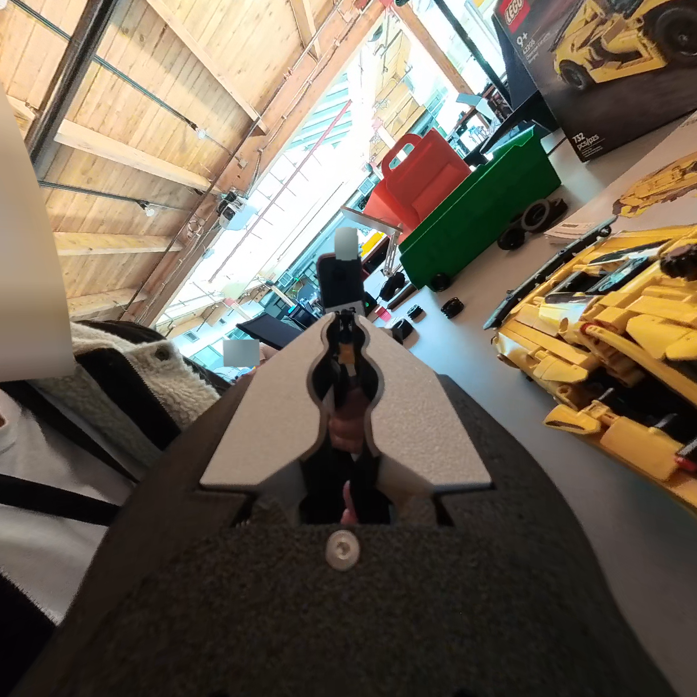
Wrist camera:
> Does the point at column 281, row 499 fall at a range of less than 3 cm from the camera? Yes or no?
no
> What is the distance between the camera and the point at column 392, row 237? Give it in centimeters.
It's roughly 112.1 cm from the lens.
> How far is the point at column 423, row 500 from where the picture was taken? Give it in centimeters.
Roughly 6.0 cm.
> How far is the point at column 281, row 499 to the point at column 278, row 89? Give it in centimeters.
Around 545.5 cm, point to point.
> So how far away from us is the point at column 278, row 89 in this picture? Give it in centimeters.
About 404.4 cm from the camera.
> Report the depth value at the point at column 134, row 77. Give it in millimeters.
2741 mm or so.
